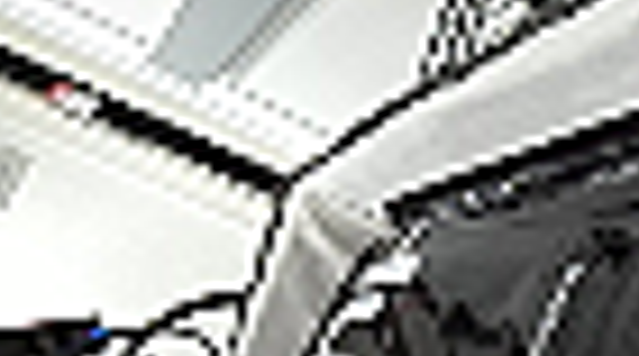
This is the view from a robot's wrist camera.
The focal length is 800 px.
The camera's distance to the spot at pixel <123, 251> is greater than its distance to the spot at pixel <251, 31> by 164 cm.
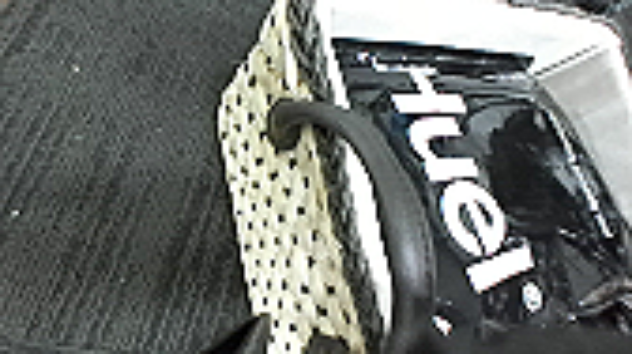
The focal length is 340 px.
The camera's distance to the spot at pixel <212, 291> is greater than its distance to the spot at pixel <385, 28> by 4 cm.
